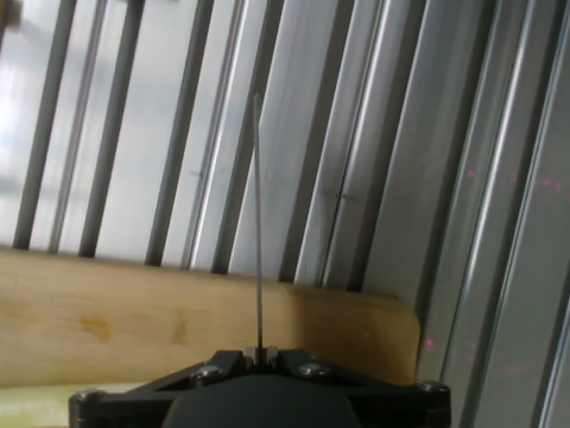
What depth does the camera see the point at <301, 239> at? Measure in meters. 0.312 m
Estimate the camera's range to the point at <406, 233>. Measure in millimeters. 311 mm
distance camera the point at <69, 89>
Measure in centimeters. 31.2 cm
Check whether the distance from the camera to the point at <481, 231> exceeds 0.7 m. no
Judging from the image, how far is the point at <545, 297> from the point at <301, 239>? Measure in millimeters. 142 mm
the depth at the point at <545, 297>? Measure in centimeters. 31.1 cm
